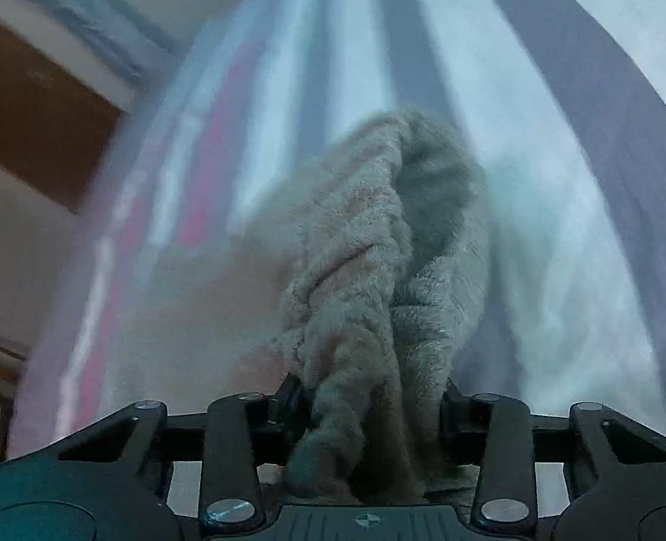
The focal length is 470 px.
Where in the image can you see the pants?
[381,269]

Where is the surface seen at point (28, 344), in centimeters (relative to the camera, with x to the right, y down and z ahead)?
(-167.1, 40.3, 213.3)

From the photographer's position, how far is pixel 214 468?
6.9 centimetres

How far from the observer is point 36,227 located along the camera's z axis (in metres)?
2.388

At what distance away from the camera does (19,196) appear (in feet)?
7.657

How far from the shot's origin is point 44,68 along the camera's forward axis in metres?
1.708

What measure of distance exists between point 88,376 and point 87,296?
0.802ft

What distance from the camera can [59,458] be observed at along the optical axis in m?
0.066

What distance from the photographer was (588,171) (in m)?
0.191

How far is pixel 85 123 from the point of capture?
1.965 m

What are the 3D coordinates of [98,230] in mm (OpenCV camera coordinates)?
(-530, -87, 957)

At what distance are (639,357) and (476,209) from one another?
8.4 centimetres

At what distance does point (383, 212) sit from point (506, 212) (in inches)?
4.06

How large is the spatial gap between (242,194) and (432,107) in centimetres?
21.6

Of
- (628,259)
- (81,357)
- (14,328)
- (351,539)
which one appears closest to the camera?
(351,539)

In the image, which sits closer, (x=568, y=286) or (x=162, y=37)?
(x=568, y=286)

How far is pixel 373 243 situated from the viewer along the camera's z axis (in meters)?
0.134

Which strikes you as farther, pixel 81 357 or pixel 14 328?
pixel 14 328
